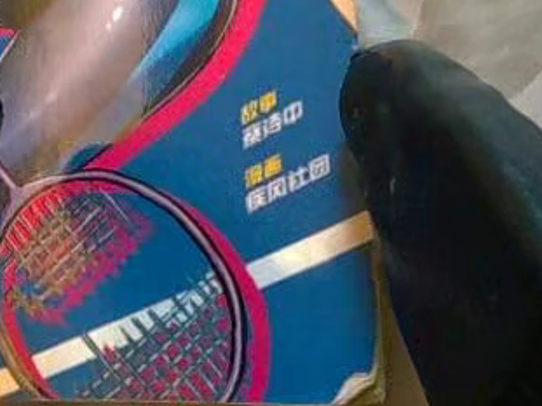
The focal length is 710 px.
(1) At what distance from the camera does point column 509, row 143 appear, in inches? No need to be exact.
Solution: I'd estimate 3 in.
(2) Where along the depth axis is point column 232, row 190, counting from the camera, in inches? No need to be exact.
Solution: The camera is 4 in from point column 232, row 190.
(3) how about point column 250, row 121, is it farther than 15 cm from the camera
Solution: no
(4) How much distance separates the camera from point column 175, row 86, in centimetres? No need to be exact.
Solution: Somewhere near 11 cm.
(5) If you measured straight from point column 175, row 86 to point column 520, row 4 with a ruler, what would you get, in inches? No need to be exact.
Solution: Estimated: 2 in.
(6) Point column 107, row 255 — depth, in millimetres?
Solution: Roughly 102 mm from the viewpoint.
